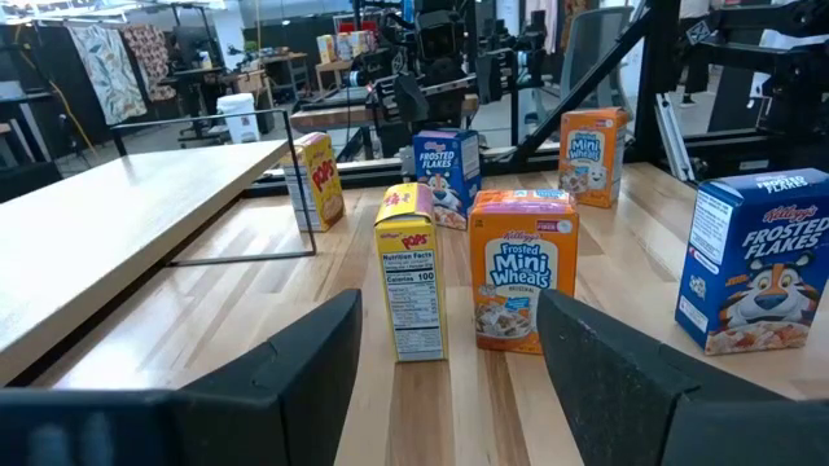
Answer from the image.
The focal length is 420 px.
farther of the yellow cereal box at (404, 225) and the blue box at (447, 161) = the blue box
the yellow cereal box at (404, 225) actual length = 13.8 cm
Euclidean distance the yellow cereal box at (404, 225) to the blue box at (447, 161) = 25.5 cm
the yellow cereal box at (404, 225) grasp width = 4.3 cm
